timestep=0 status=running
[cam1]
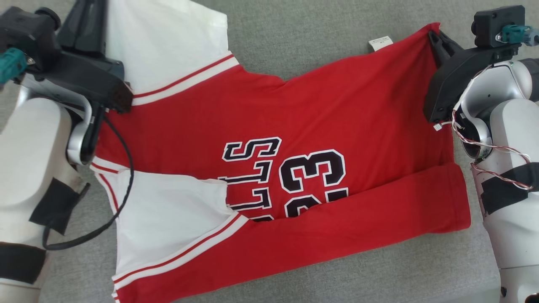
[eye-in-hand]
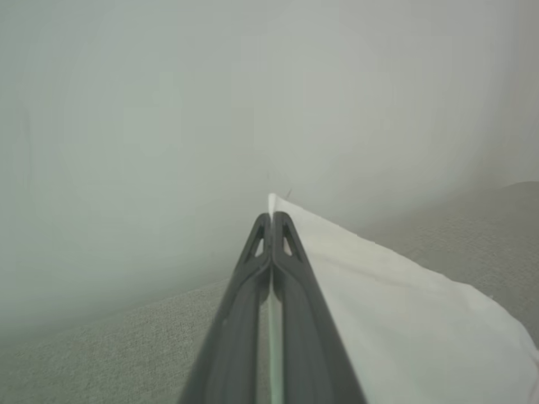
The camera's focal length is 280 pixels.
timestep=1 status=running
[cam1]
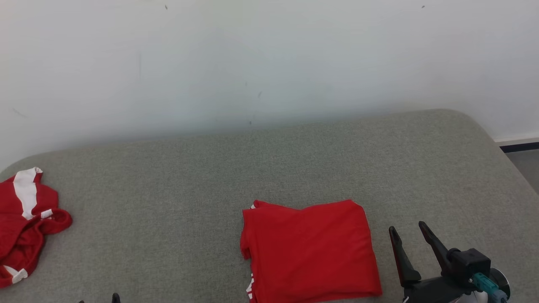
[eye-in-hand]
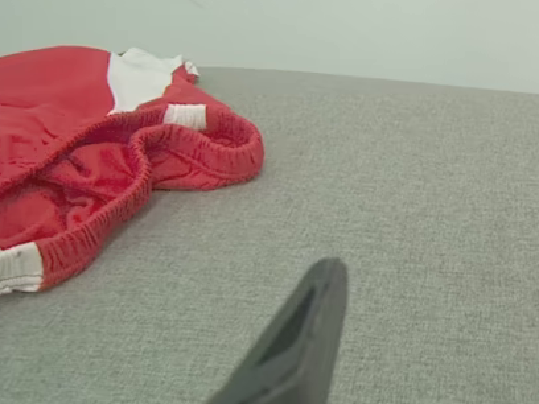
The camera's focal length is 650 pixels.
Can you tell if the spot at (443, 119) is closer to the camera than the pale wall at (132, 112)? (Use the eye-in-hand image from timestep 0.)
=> No.
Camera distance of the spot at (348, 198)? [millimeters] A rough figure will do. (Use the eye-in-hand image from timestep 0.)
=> Roughly 438 mm.
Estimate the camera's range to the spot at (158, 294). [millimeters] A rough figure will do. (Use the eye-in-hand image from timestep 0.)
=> Roughly 362 mm.
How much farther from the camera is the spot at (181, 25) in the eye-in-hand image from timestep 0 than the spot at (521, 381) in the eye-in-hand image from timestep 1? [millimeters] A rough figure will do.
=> 46 mm.
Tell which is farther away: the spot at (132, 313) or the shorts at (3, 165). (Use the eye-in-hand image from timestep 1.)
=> The shorts at (3, 165).
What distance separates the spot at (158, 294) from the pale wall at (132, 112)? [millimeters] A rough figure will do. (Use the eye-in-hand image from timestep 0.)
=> Roughly 233 mm.
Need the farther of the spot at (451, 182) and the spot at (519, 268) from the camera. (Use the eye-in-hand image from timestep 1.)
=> The spot at (451, 182).
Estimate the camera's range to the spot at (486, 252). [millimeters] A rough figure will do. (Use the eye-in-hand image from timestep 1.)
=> Roughly 270 mm.
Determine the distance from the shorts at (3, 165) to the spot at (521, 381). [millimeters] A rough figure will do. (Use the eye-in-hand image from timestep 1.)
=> Roughly 247 mm.
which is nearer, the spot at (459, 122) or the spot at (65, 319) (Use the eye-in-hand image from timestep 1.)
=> The spot at (65, 319).
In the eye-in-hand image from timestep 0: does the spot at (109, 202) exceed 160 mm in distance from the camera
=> Yes.
